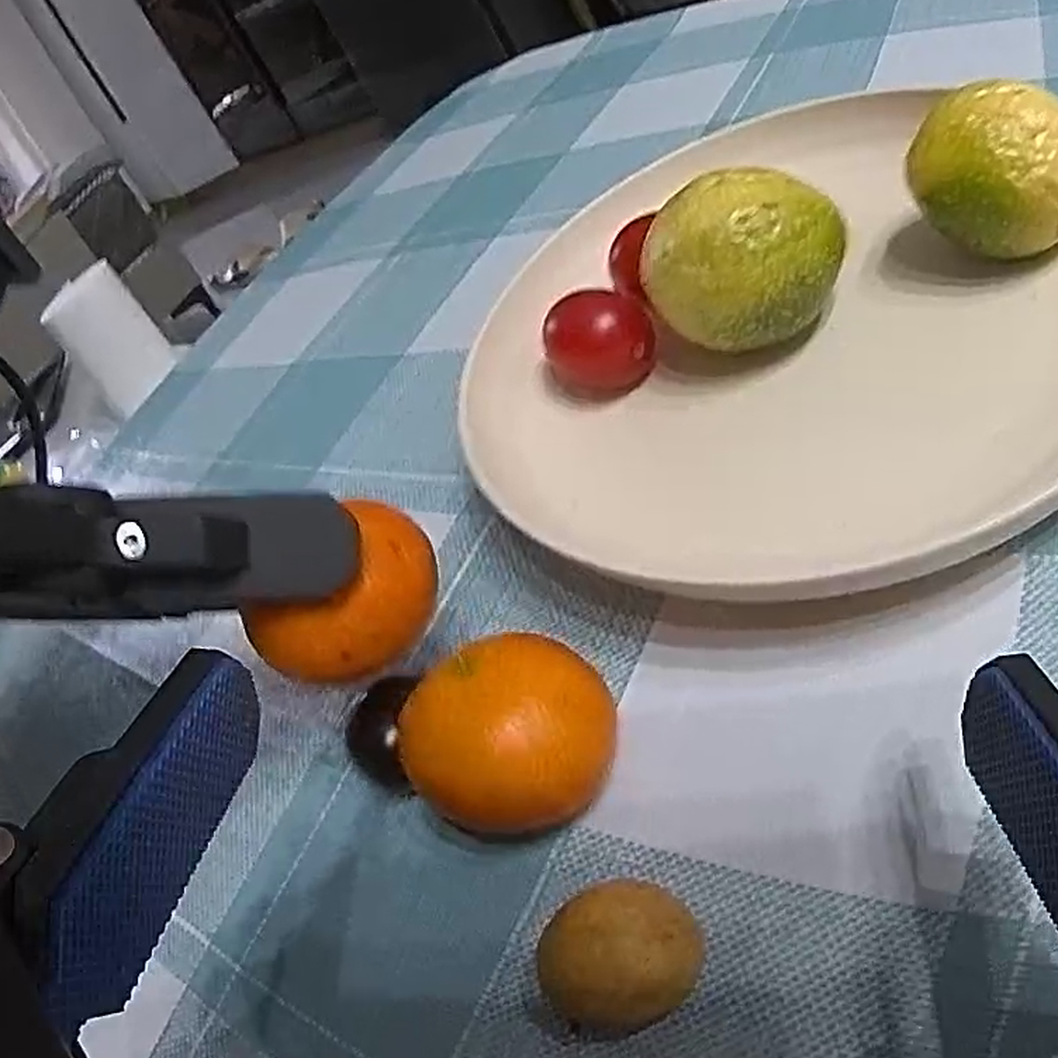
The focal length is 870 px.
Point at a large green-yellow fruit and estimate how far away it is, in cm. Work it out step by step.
Pixel: (746, 256)
Edge pixels: (706, 347), (776, 170)
Apparent span = sqrt((776 - 706)^2 + (347 - 170)^2) = 190 px
True span ≈ 4.9 cm
Depth = focal length * true span / apparent span = 870 * 4.9 / 190 = 22.4 cm
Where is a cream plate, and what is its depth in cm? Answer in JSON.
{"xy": [957, 396], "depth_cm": 19.9}
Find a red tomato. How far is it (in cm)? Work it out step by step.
Pixel: (597, 338)
Edge pixels: (543, 341), (654, 341)
Apparent span = 654 - 543 = 111 px
True span ≈ 3.1 cm
Depth = focal length * true span / apparent span = 870 * 3.1 / 111 = 24.3 cm
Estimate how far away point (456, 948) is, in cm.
14.6
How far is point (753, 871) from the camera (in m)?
0.139
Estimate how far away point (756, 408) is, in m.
0.223
